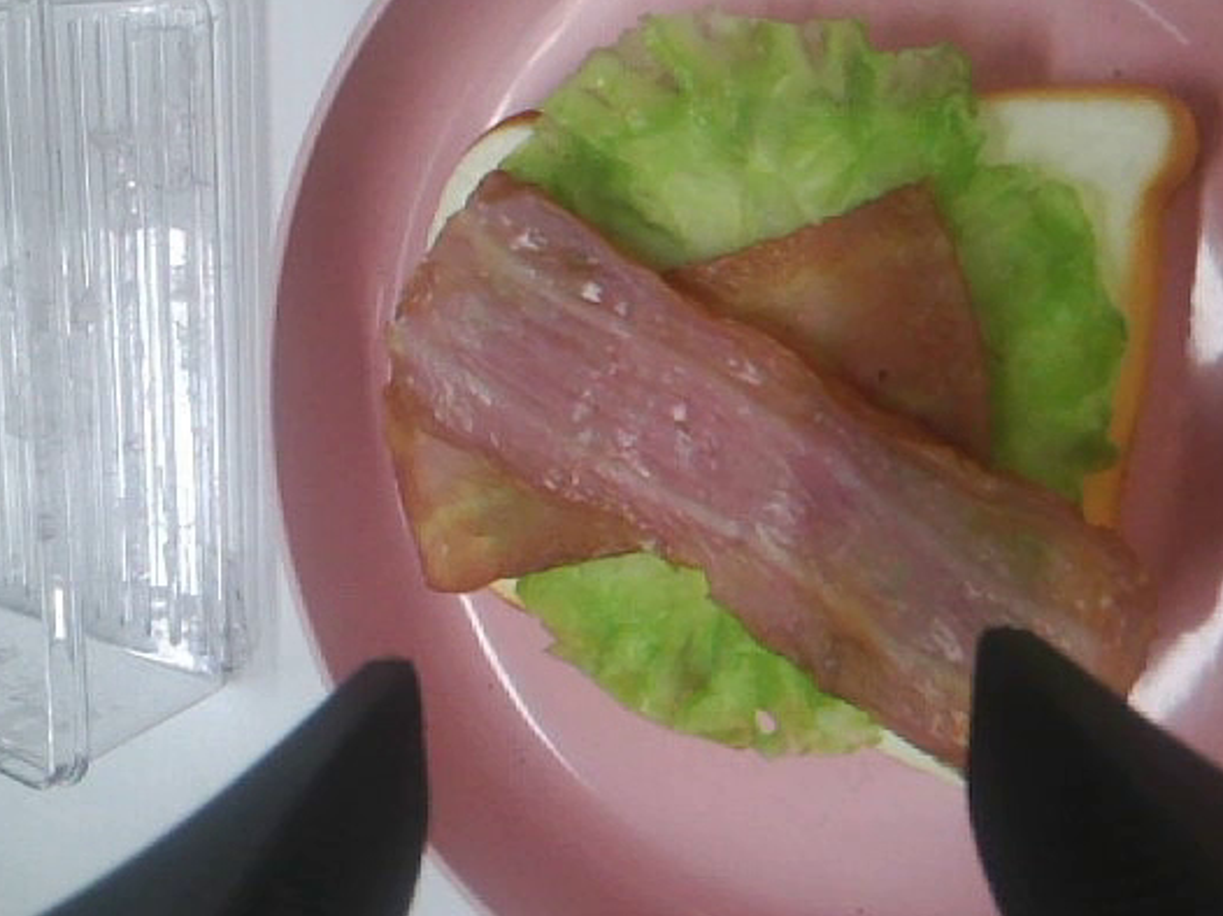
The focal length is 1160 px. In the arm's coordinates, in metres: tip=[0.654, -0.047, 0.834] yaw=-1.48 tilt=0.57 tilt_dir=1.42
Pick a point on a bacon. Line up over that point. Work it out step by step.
Bacon: at (856, 545)
Spot straight below the gripper: (876, 564)
Error right in the picture ~ -0.003 m
Error up in the picture ~ 0.002 m
Picture right, in the arm's axes = (cos(yaw), sin(yaw)) = (cos(-1.48), sin(-1.48)) = (0.091, -0.996)
Picture up, in the arm's axes = (-sin(yaw), cos(yaw)) = (0.996, 0.091)
Move = error right * picture right + error up * picture up = -0.003 * (0.091, -0.996) + 0.002 * (0.996, 0.091) = (0.002, 0.003) m
New position = tip + move = (0.654, -0.047) + (0.002, 0.003) = (0.656, -0.044) m
Length of the move = sqrt(0.002**2 + 0.003**2) = 0.004 m
Lined up before moving (within 0.02 m)? 0.004 < 0.02, so yes
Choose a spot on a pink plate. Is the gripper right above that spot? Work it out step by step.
Pink plate: at (703, 882)
Spot straight below the gripper: (876, 564)
Error right in the picture ~ -0.039 m
Error up in the picture ~ -0.080 m
Picture right, in the arm's axes = (cos(yaw), sin(yaw)) = (cos(-1.48), sin(-1.48)) = (0.091, -0.996)
Picture up, in the arm's axes = (-sin(yaw), cos(yaw)) = (0.996, 0.091)
Move = error right * picture right + error up * picture up = -0.039 * (0.091, -0.996) + (-0.080) * (0.996, 0.091) = (-0.083, 0.032) m
New position = tip + move = (0.654, -0.047) + (-0.083, 0.032) = (0.571, -0.015) m
Length of the move = sqrt((-0.083)**2 + 0.032**2) = 0.089 m
Lined up (within 0.02 m)? 0.089 >= 0.02, so no
